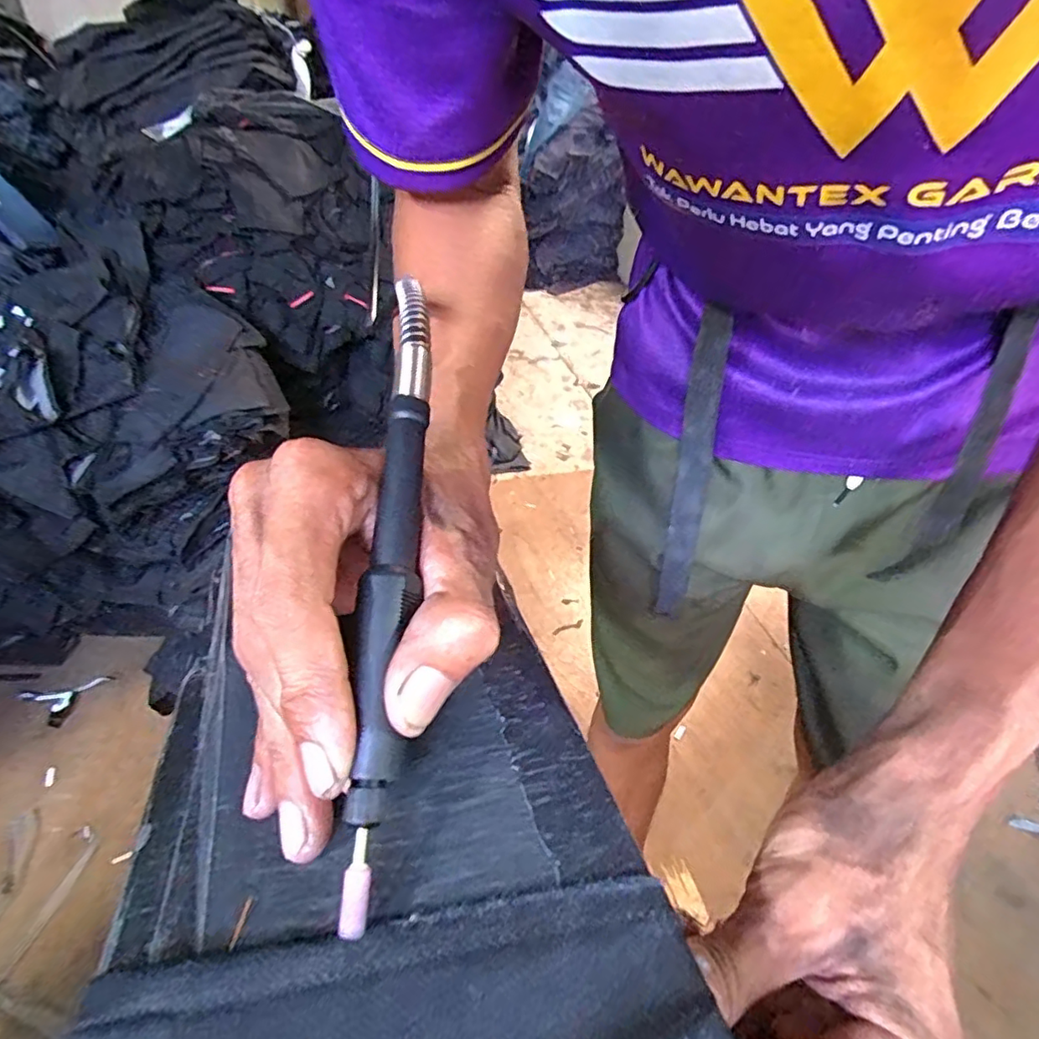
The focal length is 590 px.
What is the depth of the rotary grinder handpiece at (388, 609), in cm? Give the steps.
Edges: (421, 291), (346, 940)
Real size ~ 20.8 cm
Size in the image = sqrt((421 - 346)**2 + (940 - 291)**2) = 653 px
Depth = focal length * real size / size in the image = 590 * 20.8 / 653 = 18.8 cm
